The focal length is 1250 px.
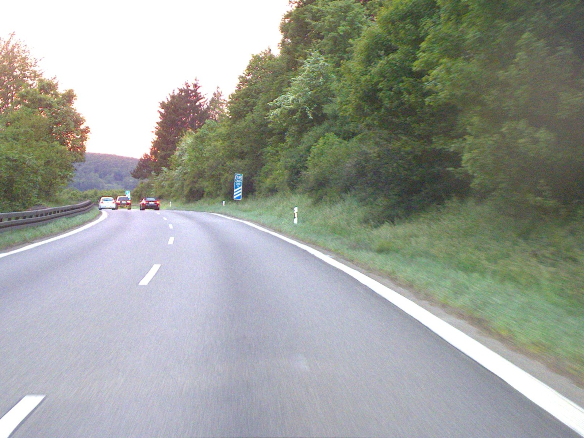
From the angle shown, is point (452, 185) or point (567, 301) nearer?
point (567, 301)

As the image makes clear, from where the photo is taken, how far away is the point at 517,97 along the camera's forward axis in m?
24.9

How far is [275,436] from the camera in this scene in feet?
25.9

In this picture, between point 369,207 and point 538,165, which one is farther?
point 369,207

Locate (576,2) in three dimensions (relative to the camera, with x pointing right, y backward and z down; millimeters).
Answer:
(5390, -23809, -4089)

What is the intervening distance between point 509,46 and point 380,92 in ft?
48.5

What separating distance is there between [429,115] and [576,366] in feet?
87.9

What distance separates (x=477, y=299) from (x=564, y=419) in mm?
7887

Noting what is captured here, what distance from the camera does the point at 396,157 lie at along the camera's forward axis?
132 feet

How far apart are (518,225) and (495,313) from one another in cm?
1423

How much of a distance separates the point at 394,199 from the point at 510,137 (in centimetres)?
1731

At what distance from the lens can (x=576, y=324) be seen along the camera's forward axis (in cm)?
1263

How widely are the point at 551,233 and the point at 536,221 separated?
181cm

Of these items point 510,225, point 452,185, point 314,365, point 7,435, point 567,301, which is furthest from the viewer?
point 452,185

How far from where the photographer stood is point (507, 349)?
497 inches

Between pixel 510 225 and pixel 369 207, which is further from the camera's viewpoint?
pixel 369 207

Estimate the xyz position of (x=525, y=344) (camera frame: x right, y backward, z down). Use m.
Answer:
(2.35, -12.67, 1.26)

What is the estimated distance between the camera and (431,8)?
3525 centimetres

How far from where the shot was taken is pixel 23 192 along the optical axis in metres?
69.4

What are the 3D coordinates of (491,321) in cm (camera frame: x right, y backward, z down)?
(234, -1475, 120)

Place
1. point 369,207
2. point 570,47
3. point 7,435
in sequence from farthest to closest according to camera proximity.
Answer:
point 369,207 > point 570,47 > point 7,435

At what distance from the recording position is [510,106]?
981 inches

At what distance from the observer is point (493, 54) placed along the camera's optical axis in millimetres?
24783
